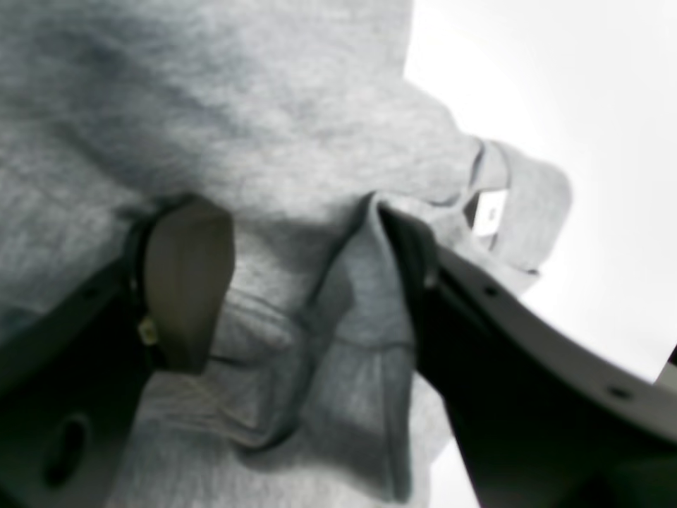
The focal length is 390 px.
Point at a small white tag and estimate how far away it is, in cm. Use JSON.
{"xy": [490, 205], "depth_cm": 12.2}
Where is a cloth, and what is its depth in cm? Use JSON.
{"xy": [45, 113], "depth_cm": 8.3}
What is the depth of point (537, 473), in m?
0.061
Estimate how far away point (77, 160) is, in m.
0.088
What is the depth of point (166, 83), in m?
0.084
